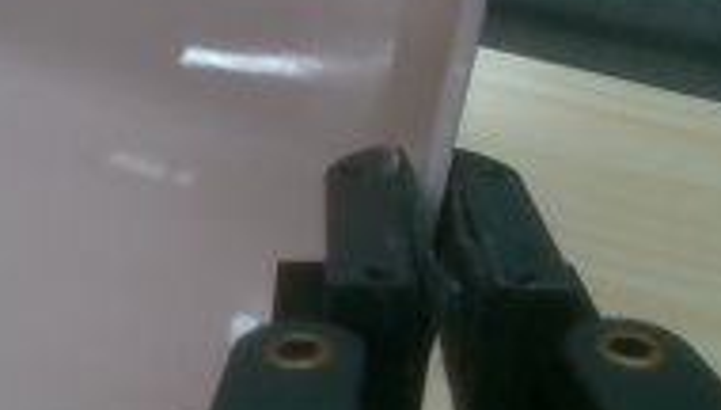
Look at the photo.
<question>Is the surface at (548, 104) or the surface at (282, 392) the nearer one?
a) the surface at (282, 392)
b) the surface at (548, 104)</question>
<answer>a) the surface at (282, 392)</answer>
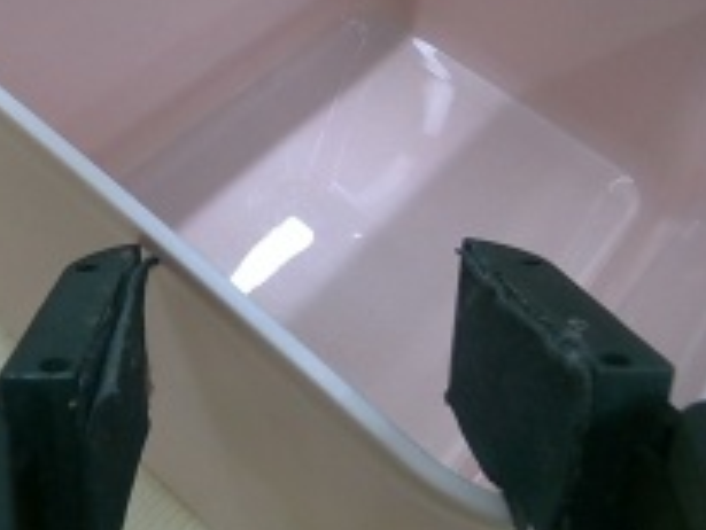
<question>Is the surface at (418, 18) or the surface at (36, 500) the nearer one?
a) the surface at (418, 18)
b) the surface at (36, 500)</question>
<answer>b) the surface at (36, 500)</answer>
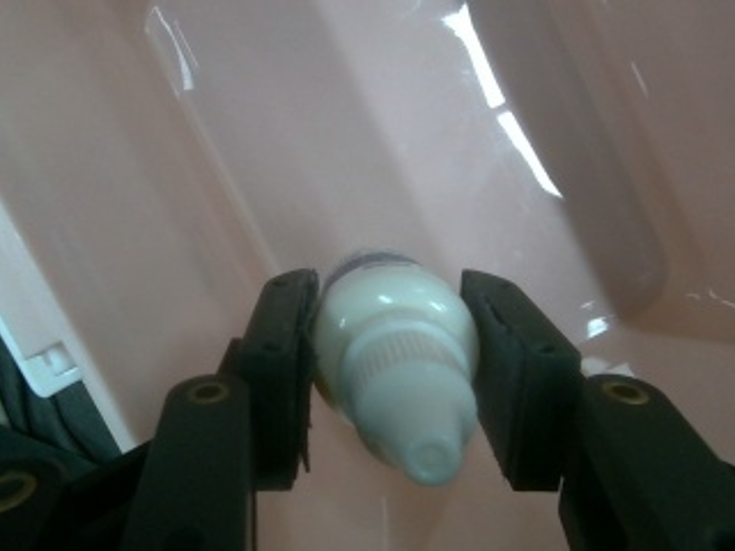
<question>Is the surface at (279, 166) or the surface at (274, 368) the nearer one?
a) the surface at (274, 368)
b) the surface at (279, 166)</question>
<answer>a) the surface at (274, 368)</answer>
